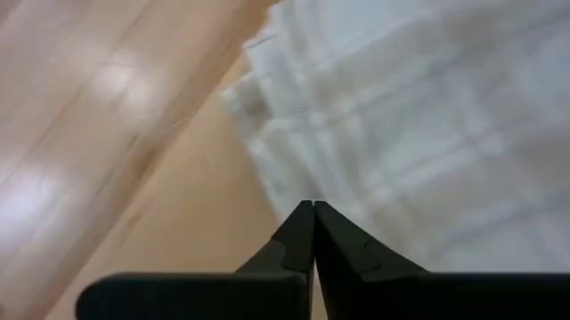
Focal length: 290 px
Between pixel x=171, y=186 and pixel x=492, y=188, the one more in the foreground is pixel x=492, y=188.
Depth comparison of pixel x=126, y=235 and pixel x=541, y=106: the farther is pixel x=126, y=235.
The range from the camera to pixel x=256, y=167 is 0.173 metres.
